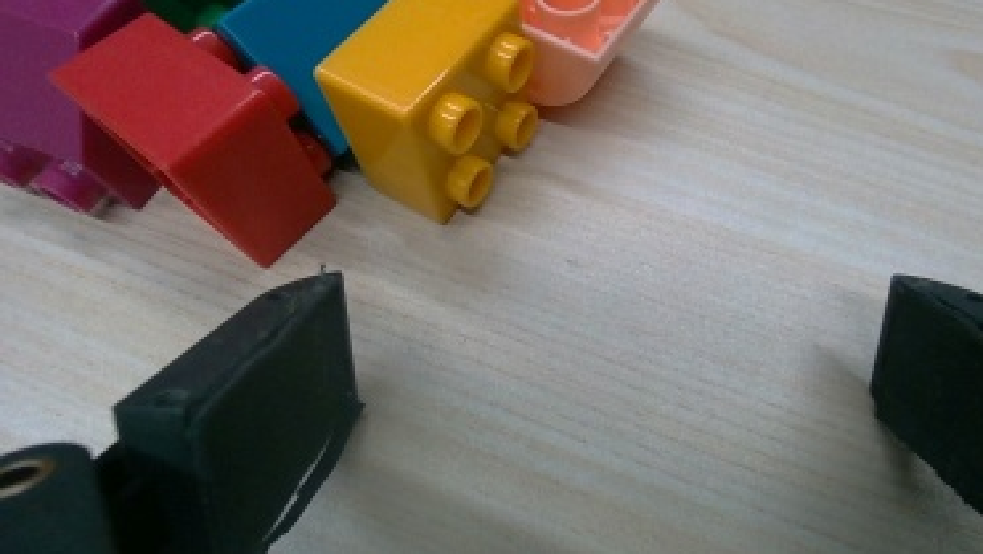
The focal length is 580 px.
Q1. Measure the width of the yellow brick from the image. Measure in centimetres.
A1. 4.0 centimeters

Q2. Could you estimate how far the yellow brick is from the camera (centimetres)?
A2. 8.8 centimeters

